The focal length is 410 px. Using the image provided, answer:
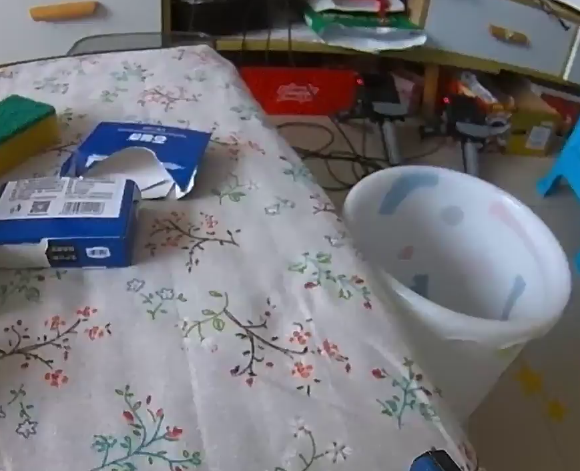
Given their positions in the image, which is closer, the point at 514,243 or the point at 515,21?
the point at 514,243

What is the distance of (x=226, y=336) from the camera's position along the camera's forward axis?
9.11 inches

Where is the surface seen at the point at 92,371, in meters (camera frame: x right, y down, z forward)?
(-0.095, 0.065, 0.203)

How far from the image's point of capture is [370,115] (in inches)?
40.07

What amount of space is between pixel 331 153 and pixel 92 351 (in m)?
0.799

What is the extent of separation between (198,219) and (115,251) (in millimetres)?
65

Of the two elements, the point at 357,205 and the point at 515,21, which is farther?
the point at 515,21

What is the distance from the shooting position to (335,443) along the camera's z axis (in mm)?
195

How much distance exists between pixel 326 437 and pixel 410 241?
0.287 m

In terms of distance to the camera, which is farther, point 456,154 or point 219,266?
point 456,154

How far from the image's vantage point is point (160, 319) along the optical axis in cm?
23.4

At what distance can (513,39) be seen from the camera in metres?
0.994

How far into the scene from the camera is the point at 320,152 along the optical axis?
95.0 centimetres

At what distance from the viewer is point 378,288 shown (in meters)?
0.276

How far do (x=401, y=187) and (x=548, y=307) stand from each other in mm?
166

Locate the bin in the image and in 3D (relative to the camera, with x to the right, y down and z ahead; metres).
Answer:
(458, 264), at (0.171, 0.024, 0.446)

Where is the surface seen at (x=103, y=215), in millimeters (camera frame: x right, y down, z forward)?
(-108, -14, 255)

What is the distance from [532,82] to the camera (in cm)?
116.0
